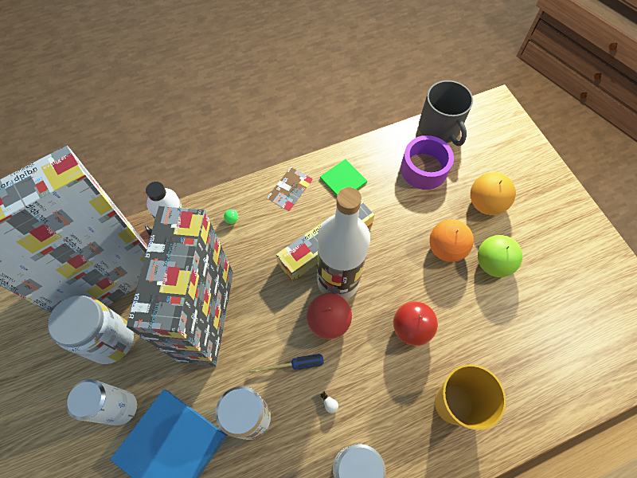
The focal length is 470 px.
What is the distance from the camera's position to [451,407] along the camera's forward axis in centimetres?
75.5

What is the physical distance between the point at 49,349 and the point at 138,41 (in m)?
1.973

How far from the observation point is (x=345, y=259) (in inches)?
26.00

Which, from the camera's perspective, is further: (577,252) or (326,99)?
(326,99)

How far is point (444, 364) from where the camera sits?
78.7cm

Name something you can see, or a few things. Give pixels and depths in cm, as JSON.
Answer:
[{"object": "box", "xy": [182, 287], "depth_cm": 58.7}, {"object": "jar", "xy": [90, 330], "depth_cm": 67.2}, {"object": "ball", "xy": [231, 216], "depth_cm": 87.3}, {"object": "cup", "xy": [471, 397], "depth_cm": 75.5}]

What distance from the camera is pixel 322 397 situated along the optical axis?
2.464 ft

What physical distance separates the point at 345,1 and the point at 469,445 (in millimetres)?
2325

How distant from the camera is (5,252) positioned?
1.895ft

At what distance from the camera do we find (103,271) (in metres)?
0.737

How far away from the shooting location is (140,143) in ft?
6.783

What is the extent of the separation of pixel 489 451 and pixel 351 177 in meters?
0.535

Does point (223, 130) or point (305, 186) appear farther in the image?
point (223, 130)

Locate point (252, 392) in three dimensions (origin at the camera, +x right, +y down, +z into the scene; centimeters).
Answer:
(-9.2, 21.3, 65.0)

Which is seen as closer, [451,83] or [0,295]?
[0,295]

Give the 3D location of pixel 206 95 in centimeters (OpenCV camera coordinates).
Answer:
(-52.0, -66.5, 218.0)

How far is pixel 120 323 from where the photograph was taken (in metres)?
0.749

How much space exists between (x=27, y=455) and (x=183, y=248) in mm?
440
